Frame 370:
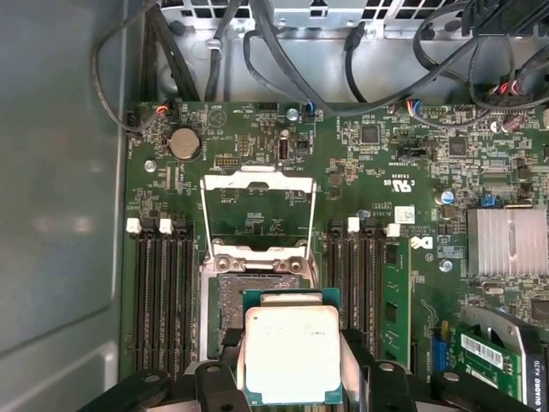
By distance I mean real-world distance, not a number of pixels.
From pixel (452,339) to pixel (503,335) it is 4.2 centimeters.
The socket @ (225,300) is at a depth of 21.7 centimeters.
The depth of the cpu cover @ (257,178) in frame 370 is 22.3 centimeters.
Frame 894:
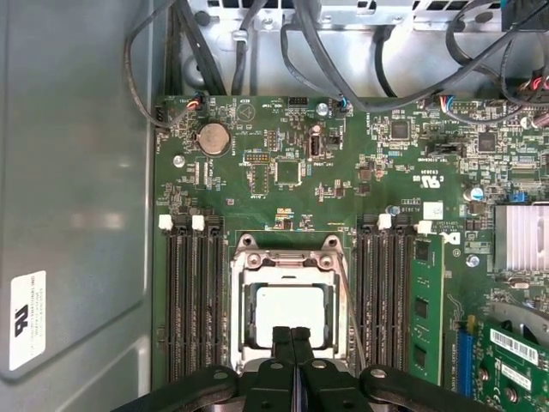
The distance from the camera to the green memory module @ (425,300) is 20.2 centimeters.
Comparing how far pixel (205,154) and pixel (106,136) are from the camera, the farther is pixel (205,154).
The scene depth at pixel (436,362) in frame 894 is 19.1 centimeters.
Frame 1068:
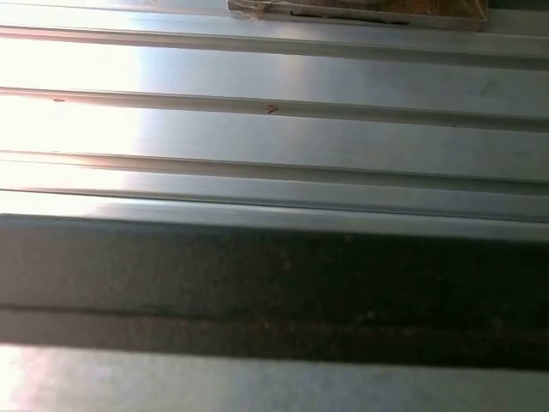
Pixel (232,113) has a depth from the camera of 21.1 centimeters.
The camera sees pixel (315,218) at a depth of 20.6 centimeters.
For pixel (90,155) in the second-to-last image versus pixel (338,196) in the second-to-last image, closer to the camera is pixel (90,155) in the second-to-last image.
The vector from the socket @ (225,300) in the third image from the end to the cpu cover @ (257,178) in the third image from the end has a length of 8.2 centimeters.
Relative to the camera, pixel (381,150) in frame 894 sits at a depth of 22.5 centimeters.
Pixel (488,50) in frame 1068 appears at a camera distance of 21.2 centimeters.
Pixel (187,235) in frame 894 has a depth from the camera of 21.8 centimeters.
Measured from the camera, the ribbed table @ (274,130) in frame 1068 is 21.0 centimeters away.
